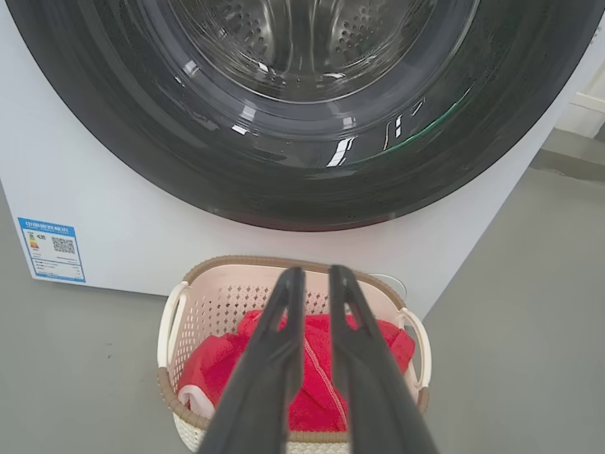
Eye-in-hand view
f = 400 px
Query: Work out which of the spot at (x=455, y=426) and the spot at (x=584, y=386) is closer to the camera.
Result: The nearer one is the spot at (x=455, y=426).
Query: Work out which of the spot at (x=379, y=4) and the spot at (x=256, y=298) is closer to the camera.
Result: The nearer one is the spot at (x=379, y=4).
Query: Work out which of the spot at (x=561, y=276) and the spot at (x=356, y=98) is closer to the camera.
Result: The nearer one is the spot at (x=356, y=98).
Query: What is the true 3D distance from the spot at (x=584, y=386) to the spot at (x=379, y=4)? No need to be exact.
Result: About 775 millimetres.
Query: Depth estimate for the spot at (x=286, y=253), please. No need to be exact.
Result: Roughly 558 millimetres.
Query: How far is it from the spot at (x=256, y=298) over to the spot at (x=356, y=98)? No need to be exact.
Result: Around 298 millimetres.
